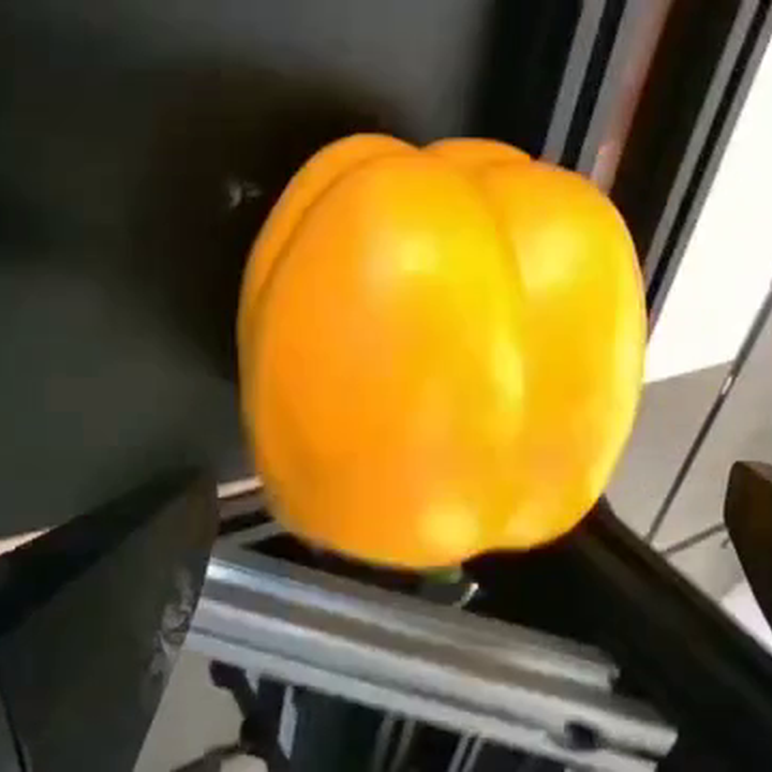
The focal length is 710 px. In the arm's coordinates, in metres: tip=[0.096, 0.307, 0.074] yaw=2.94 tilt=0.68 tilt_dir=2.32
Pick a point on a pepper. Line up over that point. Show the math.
Pepper: at (438, 352)
Spot straight below the gripper: (446, 450)
Error right in the picture ≈ 0.002 m
Error up in the picture ≈ 0.015 m
Picture right, in the arm's axes = (cos(yaw), sin(yaw)) = (cos(2.94), sin(2.94)) = (-0.980, 0.200)
Picture up, in the arm's axes = (-sin(yaw), cos(yaw)) = (-0.200, -0.980)
Move = error right × picture right + error up × picture up = 0.002 × (-0.980, 0.200) + 0.015 × (-0.200, -0.980) = (-0.005, -0.014) m
Goal = tip + move = (0.096, 0.307) + (-0.005, -0.014) = (0.091, 0.293) m
Distance to move = √((-0.005)² + (-0.014)²) = 0.015 m
Lined up before the move (within 0.02 m)? 0.015 < 0.02, so yes
